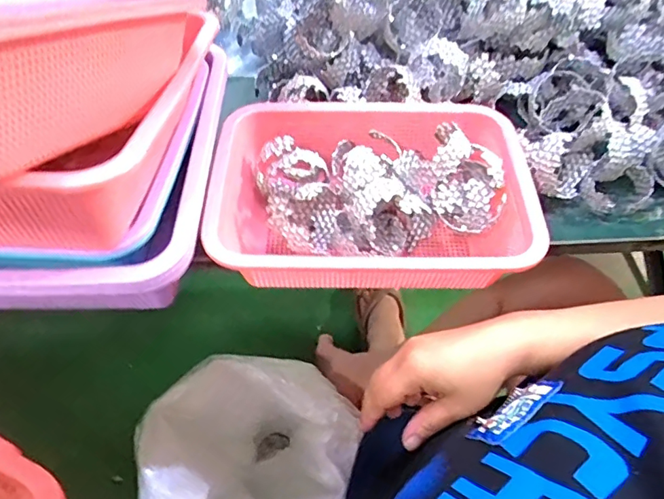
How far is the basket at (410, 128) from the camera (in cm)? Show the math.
Opposite edges: (202, 220), (546, 220)
Actual size ≈ 30.9 cm
Size in the image = 546 - 202 = 344 px
Focal length ≈ 530 px
Depth = focal length · actual size / size in the image = 530 · 30.9 / 344 = 47.6 cm
